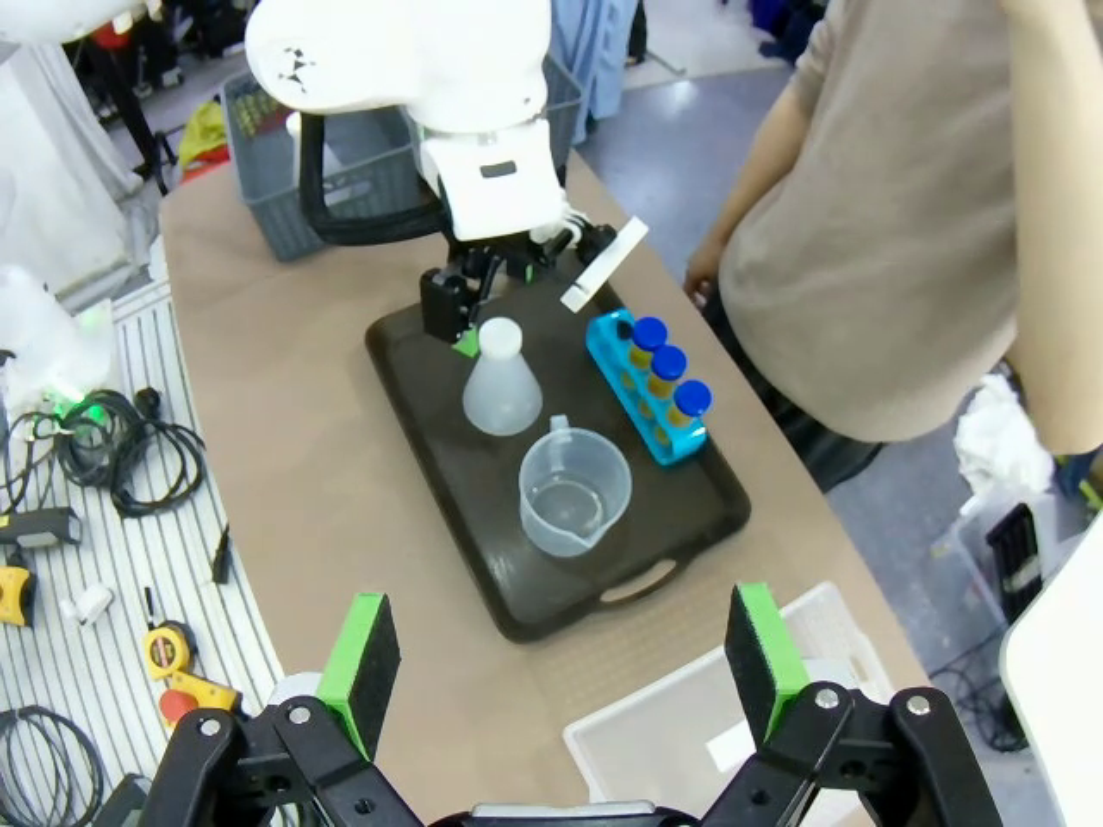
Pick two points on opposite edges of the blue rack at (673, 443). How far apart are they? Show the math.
True span ≈ 17.4 cm
Opposite edges: (601, 316), (688, 455)
Span in the image = sqrt((688 - 601)^2 + (455 - 316)^2) = 164 px
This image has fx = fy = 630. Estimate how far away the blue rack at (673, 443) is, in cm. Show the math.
Depth = focal length * true span / span in the image = 630 * 17.4 / 164 = 66.8 cm
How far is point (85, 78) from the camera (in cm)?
200.4
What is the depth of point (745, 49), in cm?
254.0
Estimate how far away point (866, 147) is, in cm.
48.8
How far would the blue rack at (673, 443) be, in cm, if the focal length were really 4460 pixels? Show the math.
Depth = focal length * true span / span in the image = 4460 * 17.4 / 164 = 473.2 cm
